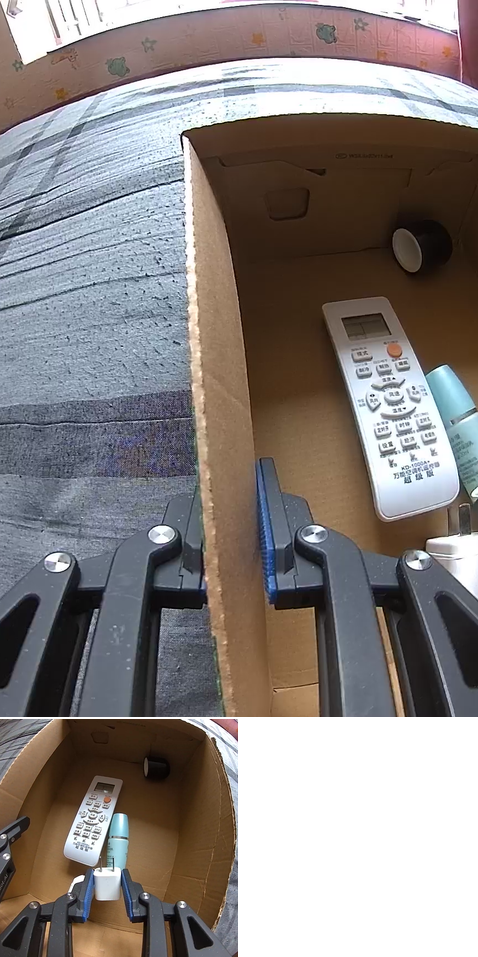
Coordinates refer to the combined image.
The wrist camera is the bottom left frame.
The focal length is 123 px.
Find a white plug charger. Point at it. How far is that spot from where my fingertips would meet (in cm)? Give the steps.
Where the fingertips would meet: at (108, 874), depth ~ 12.9 cm
White plug charger: at (108, 884), depth ~ 10.7 cm
Ahead = object depth - fingertip depth = 10.7 - 12.9 = -2.2 cm
Right of the fingertips ~ -0.1 cm
Down from the fingertips ~ 0.3 cm
Distance = sqrt(ahead**2 + right**2 + down**2) = sqrt((-2.2)**2 + (-0.1)**2 + 0.3**2) = 2.2 cm
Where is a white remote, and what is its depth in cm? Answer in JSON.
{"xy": [93, 818], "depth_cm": 15.6}
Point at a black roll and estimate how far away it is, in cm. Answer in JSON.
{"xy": [156, 767], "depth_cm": 15.3}
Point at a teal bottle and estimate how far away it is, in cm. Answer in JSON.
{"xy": [119, 840], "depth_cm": 14.5}
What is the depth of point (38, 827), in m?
0.171
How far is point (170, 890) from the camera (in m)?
0.141
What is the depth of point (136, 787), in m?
0.181
